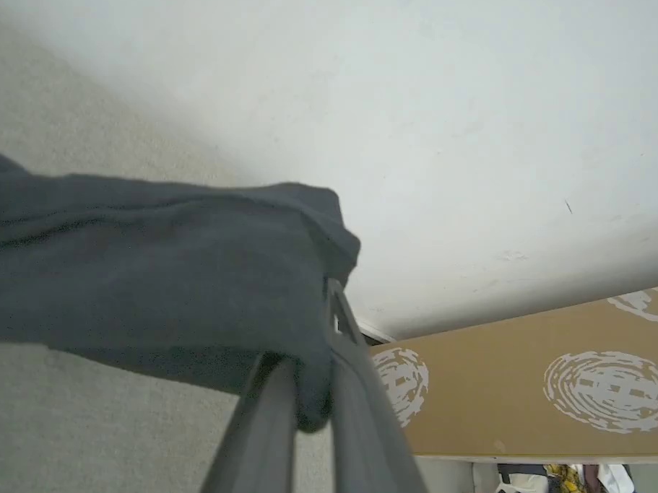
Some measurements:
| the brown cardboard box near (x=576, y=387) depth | 59.3 centimeters |
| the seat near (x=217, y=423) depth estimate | not visible |
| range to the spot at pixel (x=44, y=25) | 32.0 centimeters |
